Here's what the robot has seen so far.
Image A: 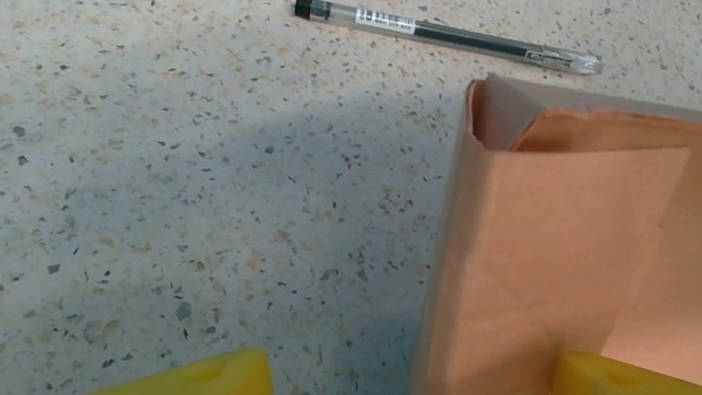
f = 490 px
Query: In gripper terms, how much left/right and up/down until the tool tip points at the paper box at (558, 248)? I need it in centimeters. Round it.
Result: Right by 2 cm / up by 3 cm.
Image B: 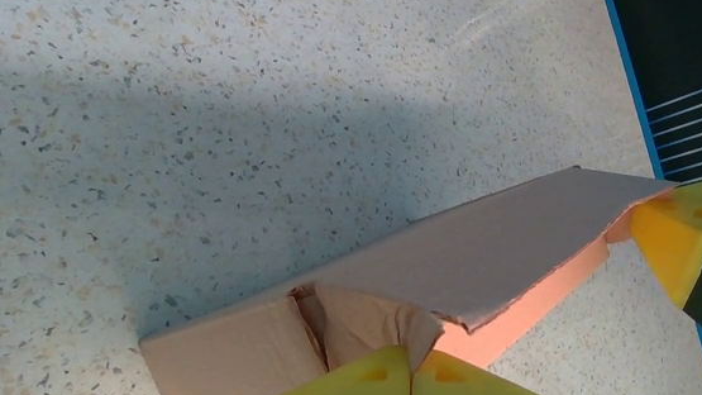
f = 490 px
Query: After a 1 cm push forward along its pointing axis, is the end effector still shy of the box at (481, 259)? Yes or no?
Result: Yes.
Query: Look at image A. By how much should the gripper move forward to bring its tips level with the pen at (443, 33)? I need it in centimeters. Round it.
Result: 16 cm.
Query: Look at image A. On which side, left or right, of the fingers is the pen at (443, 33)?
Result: Right.
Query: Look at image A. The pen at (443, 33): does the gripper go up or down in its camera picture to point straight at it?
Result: Up.
